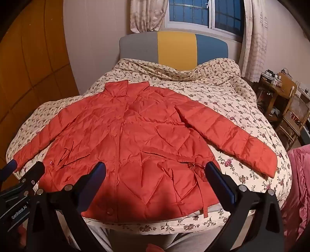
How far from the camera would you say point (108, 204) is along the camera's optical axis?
0.19 m

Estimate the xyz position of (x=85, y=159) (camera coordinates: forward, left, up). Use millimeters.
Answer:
(273, 183, -78)

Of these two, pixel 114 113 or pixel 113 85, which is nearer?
pixel 114 113

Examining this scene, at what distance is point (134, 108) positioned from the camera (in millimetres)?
413

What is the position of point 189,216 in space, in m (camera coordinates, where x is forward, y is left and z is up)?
(0.188, -0.071, -0.175)

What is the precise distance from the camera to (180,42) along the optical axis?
0.89 metres

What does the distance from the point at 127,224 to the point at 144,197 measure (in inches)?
3.65

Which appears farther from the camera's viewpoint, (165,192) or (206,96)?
(206,96)

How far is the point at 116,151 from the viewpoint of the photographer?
275 mm

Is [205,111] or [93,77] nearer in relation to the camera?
[205,111]

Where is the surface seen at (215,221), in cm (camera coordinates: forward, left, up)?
(18.1, -13.5, -20.4)

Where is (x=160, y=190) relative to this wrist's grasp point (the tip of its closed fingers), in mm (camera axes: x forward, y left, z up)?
(77, -9, -79)

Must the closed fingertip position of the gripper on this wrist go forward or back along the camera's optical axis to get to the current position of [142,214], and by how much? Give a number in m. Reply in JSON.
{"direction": "forward", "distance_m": 0.046}

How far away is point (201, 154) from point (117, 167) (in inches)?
8.09

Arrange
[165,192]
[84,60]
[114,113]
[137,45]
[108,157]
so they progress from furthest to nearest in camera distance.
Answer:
[84,60]
[137,45]
[114,113]
[108,157]
[165,192]

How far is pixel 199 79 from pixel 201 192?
3.664ft

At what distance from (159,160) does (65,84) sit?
1.80m

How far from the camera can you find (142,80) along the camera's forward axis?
1029mm

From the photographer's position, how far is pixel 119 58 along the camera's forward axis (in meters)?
1.28

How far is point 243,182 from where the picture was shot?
0.772ft

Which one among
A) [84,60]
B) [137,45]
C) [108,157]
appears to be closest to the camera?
[108,157]

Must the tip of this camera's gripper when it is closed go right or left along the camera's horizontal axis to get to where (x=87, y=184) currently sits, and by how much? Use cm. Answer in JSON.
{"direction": "left", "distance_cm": 5.0}

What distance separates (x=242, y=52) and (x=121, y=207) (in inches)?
68.54

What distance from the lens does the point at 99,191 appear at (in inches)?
8.05

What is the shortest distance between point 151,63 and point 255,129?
3.180 feet

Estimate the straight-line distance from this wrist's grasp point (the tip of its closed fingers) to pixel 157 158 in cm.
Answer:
14.3

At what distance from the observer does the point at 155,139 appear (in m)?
0.32
